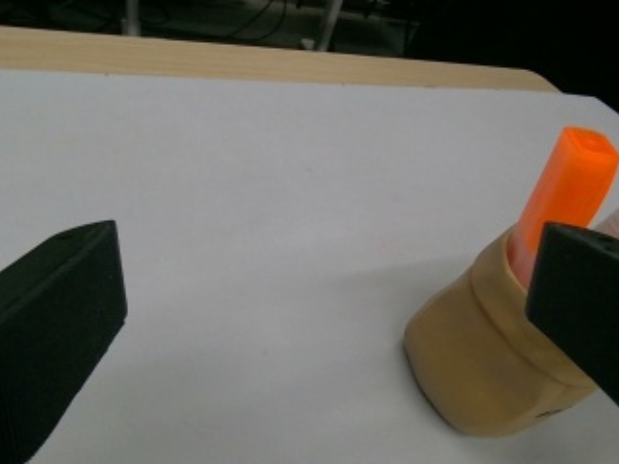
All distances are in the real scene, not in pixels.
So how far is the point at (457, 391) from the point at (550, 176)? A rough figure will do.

That's roughly 10 centimeters.

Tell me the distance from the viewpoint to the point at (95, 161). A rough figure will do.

About 24 centimeters from the camera.

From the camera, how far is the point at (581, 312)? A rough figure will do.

8 centimeters from the camera.

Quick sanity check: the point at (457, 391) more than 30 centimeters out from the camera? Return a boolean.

false

